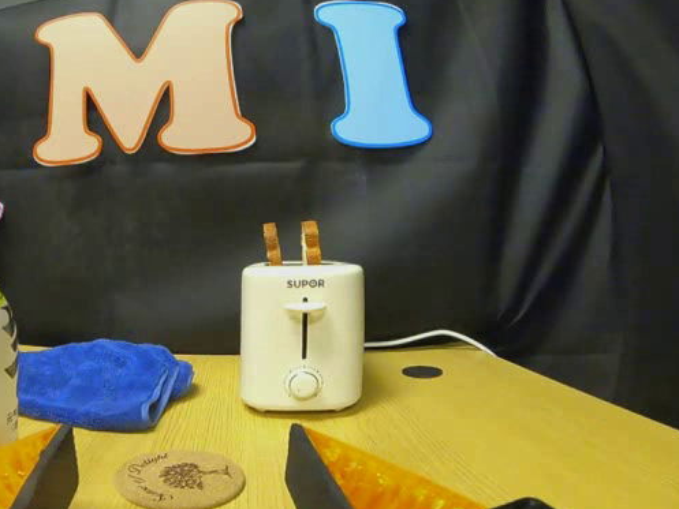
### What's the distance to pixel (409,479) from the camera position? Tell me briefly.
Seen from the camera, pixel (409,479) lies at a depth of 115 mm.

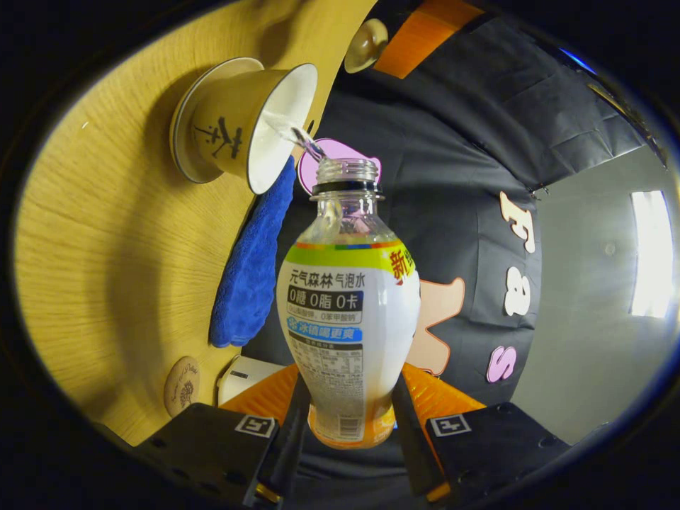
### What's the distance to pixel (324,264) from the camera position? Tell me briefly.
Seen from the camera, pixel (324,264) lies at a depth of 77 mm.

